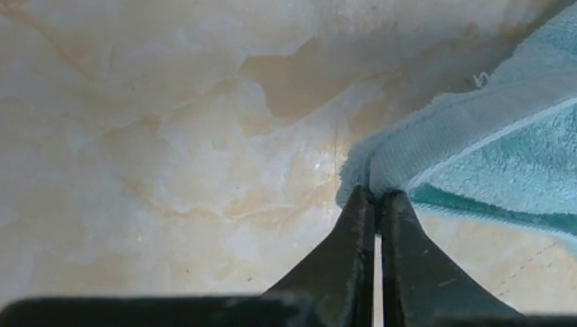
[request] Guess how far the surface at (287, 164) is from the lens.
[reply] It's about 0.216 meters away.
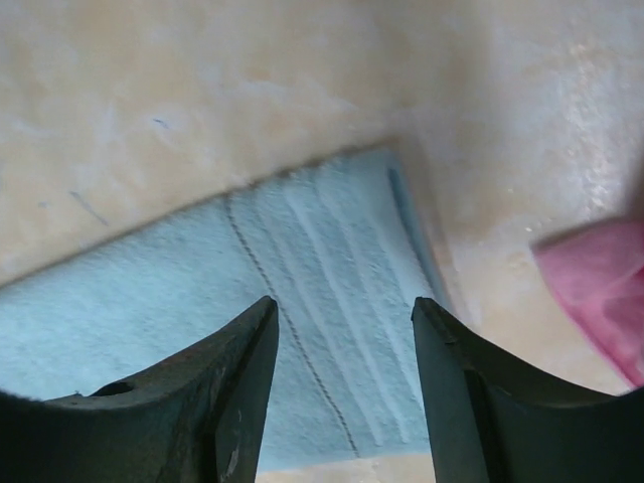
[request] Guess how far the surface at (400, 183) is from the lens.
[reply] It's about 0.166 meters away.
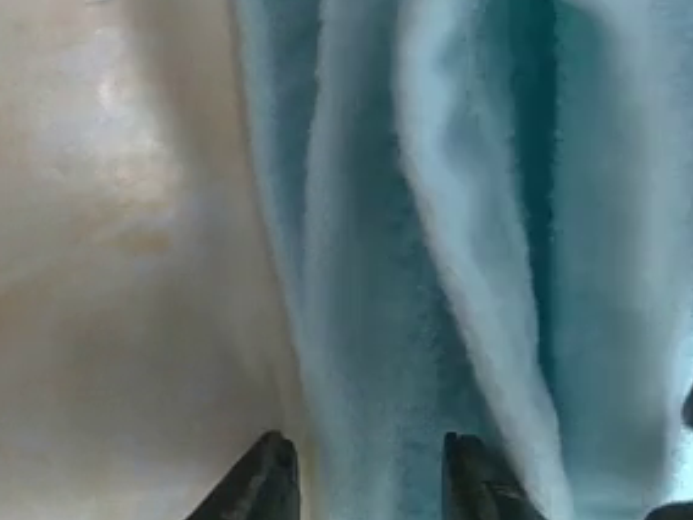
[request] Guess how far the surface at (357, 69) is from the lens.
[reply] It's about 0.132 meters away.
